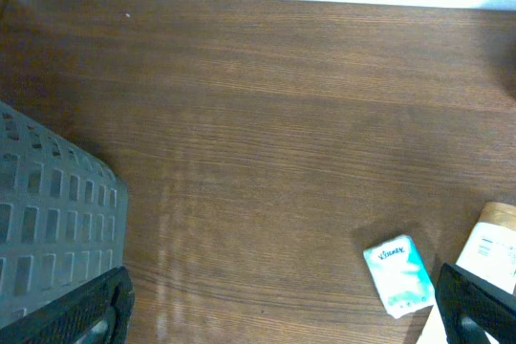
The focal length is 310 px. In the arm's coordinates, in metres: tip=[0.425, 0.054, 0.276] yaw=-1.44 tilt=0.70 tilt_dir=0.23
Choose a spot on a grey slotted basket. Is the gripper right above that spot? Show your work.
Grey slotted basket: at (53, 192)
Where the gripper would land: (305, 258)
Offset right in the picture ≈ -0.209 m
Offset up in the picture ≈ 0.055 m
Picture right, in the arm's axes = (cos(yaw), sin(yaw)) = (cos(-1.44), sin(-1.44)) = (0.130, -0.991)
Picture up, in the arm's axes = (-sin(yaw), cos(yaw)) = (0.991, 0.130)
Move = offset right * picture right + offset up * picture up = -0.209 * (0.130, -0.991) + 0.055 * (0.991, 0.130) = (0.027, 0.214) m
New position = tip + move = (0.425, 0.054) + (0.027, 0.214) = (0.452, 0.268) m
Length of the move = sqrt(0.027^2 + 0.214^2) = 0.216 m
Lined up (within 0.02 m)? 0.216 >= 0.02, so no
